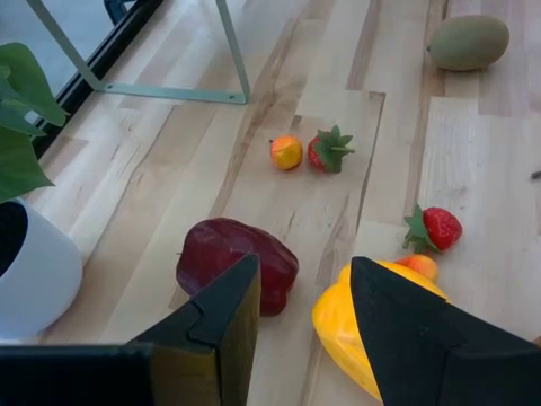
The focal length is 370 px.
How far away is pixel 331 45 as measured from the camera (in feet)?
1.428

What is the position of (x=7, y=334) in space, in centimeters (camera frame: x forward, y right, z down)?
(26.5, -19.3, 9.6)

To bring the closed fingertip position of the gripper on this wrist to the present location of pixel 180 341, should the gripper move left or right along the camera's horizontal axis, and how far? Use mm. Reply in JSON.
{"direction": "left", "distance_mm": 25}

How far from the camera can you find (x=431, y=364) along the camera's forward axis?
6.3cm

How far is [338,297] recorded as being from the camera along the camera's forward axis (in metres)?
0.213

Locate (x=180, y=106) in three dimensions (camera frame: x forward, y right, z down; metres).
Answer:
(0.421, -0.103, -0.111)

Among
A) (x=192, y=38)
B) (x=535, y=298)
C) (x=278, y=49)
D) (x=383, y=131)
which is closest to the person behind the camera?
(x=535, y=298)

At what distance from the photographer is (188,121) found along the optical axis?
40.5 centimetres

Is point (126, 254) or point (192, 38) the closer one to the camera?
point (126, 254)

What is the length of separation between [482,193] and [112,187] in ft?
1.123

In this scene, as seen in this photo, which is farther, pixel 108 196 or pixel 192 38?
pixel 192 38

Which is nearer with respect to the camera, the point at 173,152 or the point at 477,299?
the point at 477,299

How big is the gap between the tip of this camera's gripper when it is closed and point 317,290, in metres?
0.174

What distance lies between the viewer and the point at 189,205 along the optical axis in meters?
0.341

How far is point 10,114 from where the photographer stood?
185mm

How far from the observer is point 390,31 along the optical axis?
0.431 metres

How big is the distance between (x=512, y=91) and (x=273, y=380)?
1.120 feet

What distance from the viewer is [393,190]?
312 mm

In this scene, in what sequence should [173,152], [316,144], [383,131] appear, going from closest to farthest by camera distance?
1. [316,144]
2. [383,131]
3. [173,152]

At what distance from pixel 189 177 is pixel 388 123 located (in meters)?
0.200

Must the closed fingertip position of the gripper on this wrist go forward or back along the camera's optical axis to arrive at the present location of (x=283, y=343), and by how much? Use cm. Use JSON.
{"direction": "forward", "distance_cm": 15.0}

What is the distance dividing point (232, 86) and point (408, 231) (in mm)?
259

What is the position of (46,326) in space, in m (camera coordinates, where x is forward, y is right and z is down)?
(0.281, -0.174, 0.096)

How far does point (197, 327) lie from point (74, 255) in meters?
0.283

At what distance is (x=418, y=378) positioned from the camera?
6.7 cm

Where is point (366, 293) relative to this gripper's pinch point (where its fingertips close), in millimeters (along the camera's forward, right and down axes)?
(-18, 13, 3)

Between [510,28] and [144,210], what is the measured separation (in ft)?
1.429
